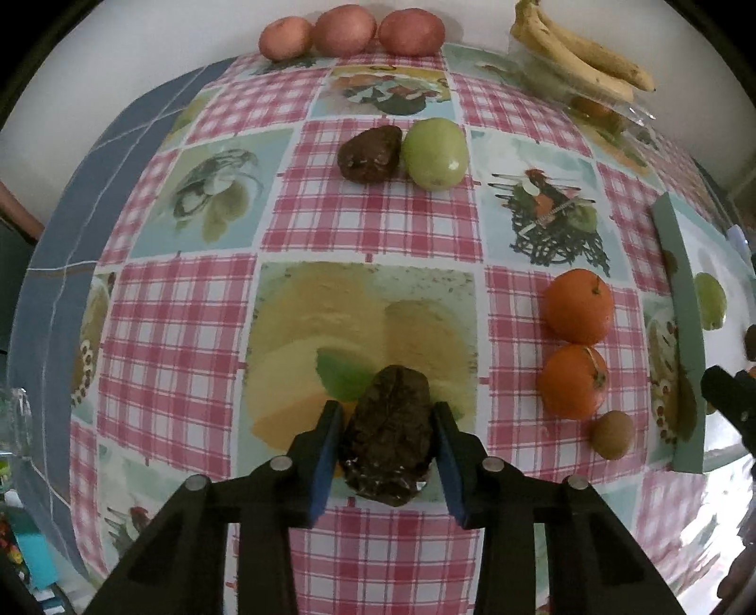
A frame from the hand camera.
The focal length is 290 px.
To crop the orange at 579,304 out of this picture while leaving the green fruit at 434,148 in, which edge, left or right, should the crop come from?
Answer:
Right
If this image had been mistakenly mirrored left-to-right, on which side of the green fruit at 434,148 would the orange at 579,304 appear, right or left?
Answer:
Left
